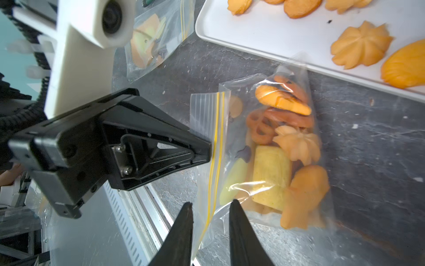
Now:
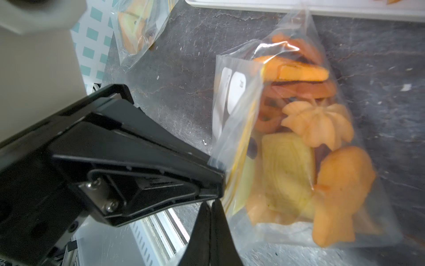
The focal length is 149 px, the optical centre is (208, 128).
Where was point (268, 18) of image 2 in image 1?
[264, 61]
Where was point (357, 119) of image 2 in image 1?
[324, 145]
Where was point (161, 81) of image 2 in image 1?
[166, 95]
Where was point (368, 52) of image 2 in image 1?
[332, 98]
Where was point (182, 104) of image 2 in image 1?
[186, 119]
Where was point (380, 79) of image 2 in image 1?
[340, 118]
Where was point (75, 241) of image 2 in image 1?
[47, 252]
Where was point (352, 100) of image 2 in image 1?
[322, 131]
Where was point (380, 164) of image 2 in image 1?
[339, 178]
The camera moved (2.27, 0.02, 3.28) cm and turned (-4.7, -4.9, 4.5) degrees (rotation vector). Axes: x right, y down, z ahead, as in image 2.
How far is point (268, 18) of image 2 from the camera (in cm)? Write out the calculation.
Match in image 1: (264, 61)
Lens distortion: small, but non-square pixels can throw off triangulation
Estimated depth ≈ 15.9 cm
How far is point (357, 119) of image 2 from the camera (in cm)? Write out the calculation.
Match in image 1: (324, 145)
Lens distortion: small
Corrected for the turn = (324, 145) rotated by (4.7, 4.9, -4.5) degrees = (346, 123)
Disparity in x = 346 - 357 = -11 px
Pixels from centre = 346 - 208 = 138 px
Depth = (focal length · move right - pixels from centre · move ahead) / disparity = (149 · 2.27 - 138 · 3.28) / (-11) = (338.23 - 452.64) / (-11) = -114.41 / (-11) = 10.4 cm
